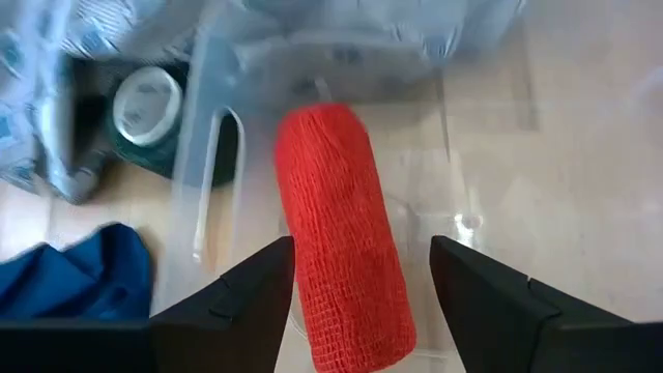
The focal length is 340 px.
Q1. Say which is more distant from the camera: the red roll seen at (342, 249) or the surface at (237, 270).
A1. The red roll seen at (342, 249).

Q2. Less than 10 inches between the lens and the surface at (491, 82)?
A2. Yes.

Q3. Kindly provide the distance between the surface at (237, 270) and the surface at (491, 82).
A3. Roughly 6.2 inches.

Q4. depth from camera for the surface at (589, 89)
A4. Roughly 6.4 inches.

